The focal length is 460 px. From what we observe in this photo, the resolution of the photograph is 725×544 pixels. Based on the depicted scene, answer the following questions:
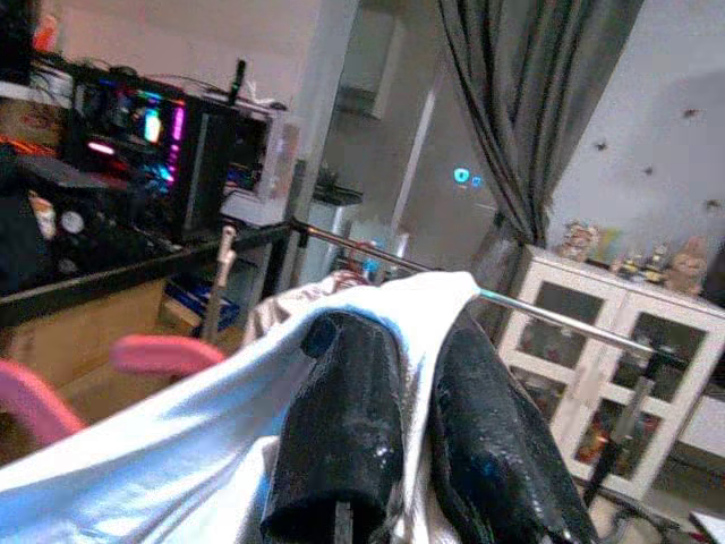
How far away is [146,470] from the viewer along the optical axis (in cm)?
9.7

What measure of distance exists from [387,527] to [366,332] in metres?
0.03

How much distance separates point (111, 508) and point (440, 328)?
0.268 feet

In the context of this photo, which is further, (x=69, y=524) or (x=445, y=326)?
(x=69, y=524)

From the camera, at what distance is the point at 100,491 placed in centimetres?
9.8

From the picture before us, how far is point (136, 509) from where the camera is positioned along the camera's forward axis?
9.6cm

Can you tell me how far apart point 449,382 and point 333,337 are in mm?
20

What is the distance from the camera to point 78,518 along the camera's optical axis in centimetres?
9.9

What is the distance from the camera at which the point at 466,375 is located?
6.7 centimetres

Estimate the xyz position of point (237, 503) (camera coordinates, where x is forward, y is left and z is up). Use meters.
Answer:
(0.074, 0.020, -0.039)

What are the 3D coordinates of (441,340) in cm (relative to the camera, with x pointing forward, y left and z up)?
(7.5, -1.3, -1.2)

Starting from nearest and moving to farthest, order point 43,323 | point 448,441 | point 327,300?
point 448,441, point 327,300, point 43,323

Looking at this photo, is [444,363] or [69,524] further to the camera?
[69,524]

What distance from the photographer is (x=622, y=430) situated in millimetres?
866

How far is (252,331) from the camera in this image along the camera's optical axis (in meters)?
0.92

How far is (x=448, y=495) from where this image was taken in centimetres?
6.0

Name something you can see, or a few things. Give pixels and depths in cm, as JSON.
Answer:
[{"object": "white garment", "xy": [170, 465], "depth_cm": 9.6}, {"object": "metal rail", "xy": [548, 314], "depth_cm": 85.6}]
